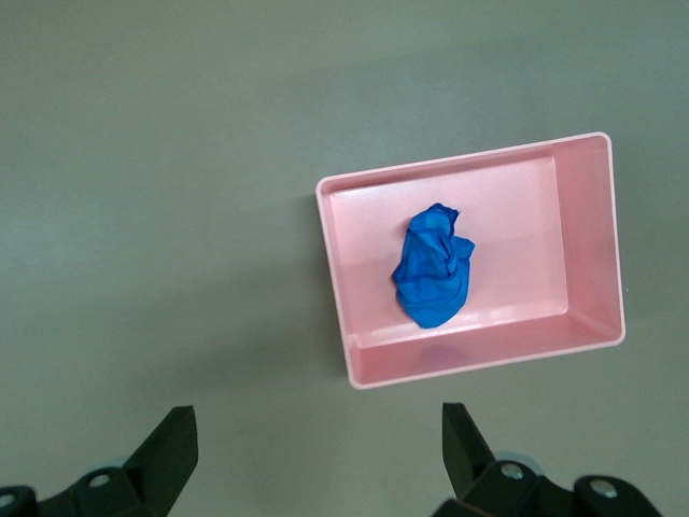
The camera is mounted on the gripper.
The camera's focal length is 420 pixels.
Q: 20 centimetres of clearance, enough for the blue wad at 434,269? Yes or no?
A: yes
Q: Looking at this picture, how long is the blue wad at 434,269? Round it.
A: 16 centimetres
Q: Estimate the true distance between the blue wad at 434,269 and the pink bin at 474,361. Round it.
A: 12 centimetres
